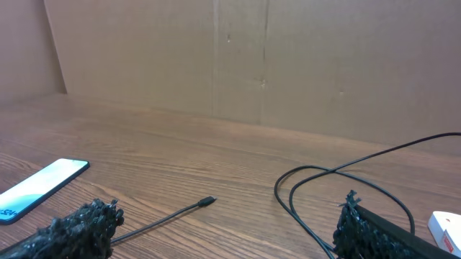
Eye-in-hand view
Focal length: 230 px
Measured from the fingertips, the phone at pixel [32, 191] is 44.1 centimeters away.
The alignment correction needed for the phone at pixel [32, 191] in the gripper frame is 32.7 centimeters left and 18.4 centimeters down.
